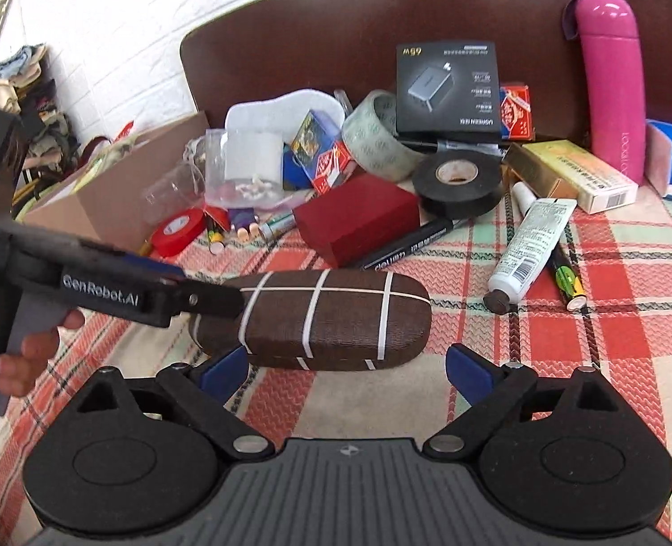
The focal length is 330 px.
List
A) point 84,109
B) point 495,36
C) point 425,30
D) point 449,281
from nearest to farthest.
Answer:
point 449,281 < point 495,36 < point 425,30 < point 84,109

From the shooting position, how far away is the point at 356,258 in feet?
0.806

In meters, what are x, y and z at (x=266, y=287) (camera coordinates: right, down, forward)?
(-0.043, 0.009, 0.203)

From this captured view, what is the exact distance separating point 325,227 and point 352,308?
89mm

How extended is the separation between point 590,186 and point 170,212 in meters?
0.445

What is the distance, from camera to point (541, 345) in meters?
0.162

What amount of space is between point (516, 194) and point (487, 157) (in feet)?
0.138

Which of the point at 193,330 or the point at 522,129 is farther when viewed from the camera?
the point at 522,129

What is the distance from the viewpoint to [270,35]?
13.45 inches

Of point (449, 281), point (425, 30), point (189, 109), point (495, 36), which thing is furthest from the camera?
point (189, 109)

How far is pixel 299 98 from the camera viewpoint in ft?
1.204

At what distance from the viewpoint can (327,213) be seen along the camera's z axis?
0.853 feet

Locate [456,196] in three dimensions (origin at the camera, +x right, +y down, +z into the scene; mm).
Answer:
(91, -58, 238)

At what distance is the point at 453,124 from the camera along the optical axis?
0.267 m

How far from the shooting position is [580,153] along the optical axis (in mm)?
256

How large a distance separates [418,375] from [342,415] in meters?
0.046

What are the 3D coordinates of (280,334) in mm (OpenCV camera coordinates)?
(-30, 33, 177)

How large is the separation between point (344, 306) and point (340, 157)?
18.9 cm

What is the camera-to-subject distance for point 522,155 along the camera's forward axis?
260mm

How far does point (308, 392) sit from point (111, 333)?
0.717 feet

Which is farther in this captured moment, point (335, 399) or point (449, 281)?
point (449, 281)

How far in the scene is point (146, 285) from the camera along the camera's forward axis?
0.129 meters
